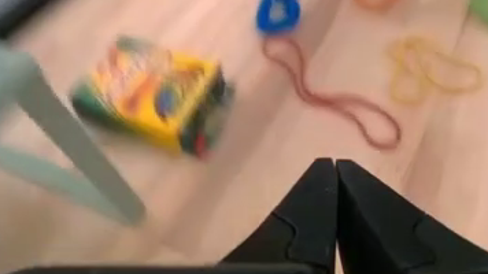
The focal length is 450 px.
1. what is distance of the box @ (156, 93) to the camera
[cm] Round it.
about 34 centimetres
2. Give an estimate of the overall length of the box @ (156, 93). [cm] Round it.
about 11 centimetres
